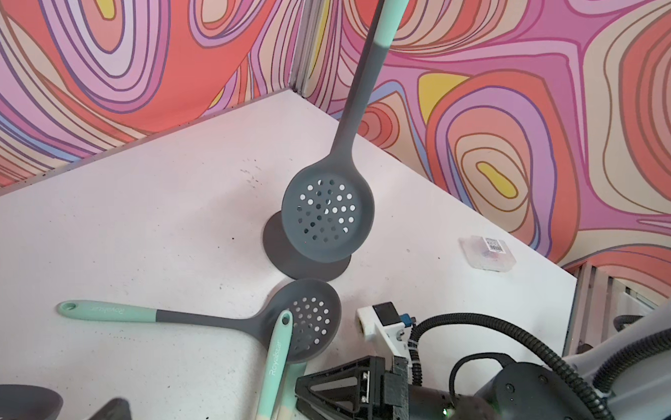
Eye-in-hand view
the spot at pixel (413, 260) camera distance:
565 millimetres
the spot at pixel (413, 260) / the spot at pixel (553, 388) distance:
303 millimetres
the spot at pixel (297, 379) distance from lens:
329 millimetres
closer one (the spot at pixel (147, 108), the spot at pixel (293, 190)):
the spot at pixel (293, 190)
